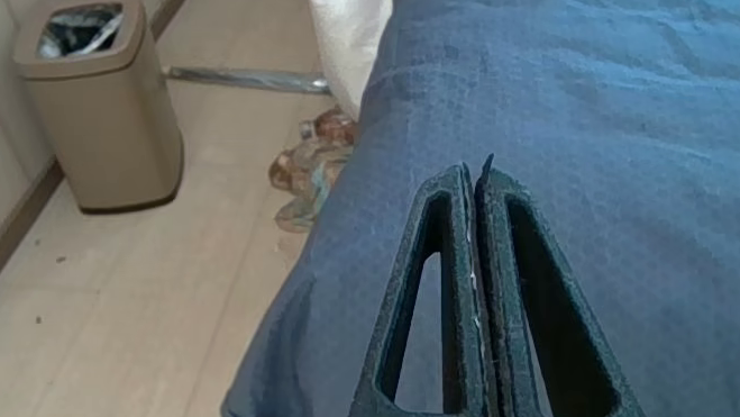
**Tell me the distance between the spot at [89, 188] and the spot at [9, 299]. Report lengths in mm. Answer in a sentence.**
The vector from the spot at [89, 188] to the spot at [9, 299] has a length of 195 millimetres.

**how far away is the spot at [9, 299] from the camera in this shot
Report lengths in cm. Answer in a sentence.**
The distance between the lens and the spot at [9, 299] is 103.9 centimetres.

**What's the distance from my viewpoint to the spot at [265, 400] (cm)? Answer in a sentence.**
From the lens, the spot at [265, 400] is about 42.6 centimetres away.

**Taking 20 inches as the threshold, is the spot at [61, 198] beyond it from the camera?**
yes

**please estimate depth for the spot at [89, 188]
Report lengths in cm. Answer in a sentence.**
In camera coordinates, the spot at [89, 188] has a depth of 112.5 centimetres.

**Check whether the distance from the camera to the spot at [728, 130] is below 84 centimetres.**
yes

